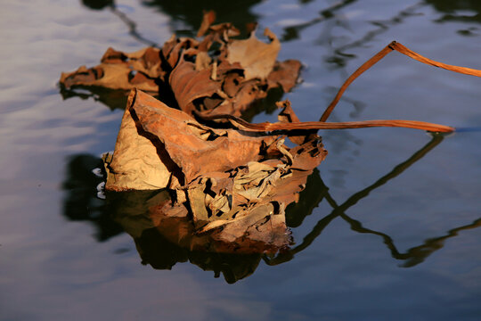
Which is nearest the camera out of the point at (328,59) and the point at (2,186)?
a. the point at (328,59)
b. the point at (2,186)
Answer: b
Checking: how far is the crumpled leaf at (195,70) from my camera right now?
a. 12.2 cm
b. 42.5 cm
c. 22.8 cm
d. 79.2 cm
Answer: d
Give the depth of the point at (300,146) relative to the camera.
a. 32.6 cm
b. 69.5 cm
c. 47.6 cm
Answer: b
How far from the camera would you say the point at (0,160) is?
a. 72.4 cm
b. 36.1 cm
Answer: a
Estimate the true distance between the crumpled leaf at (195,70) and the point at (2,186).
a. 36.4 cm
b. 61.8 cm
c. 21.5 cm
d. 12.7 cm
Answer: c
